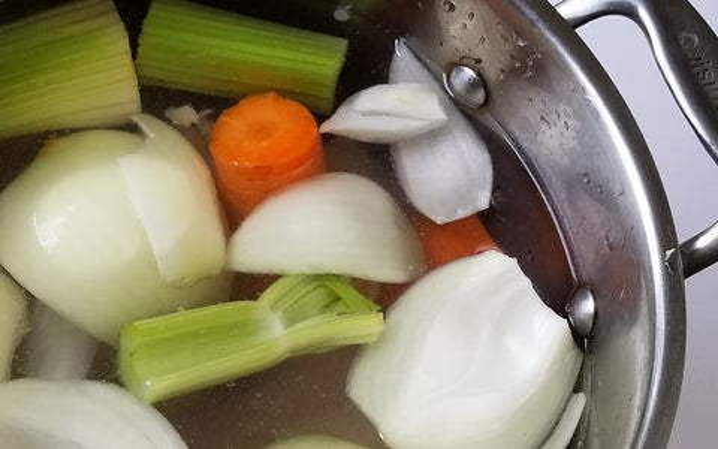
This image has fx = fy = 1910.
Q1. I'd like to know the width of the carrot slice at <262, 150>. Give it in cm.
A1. 3.0 centimetres

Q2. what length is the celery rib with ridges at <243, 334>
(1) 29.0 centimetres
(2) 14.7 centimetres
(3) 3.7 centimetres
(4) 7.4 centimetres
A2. 4

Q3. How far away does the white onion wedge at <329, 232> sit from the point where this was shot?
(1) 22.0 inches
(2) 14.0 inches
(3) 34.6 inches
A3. 1

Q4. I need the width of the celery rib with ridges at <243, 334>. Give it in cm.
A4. 2.1 centimetres

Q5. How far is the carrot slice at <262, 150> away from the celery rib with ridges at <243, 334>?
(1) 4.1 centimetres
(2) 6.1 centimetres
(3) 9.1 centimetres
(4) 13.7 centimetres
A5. 2

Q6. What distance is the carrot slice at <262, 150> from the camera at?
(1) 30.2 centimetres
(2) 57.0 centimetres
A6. 2

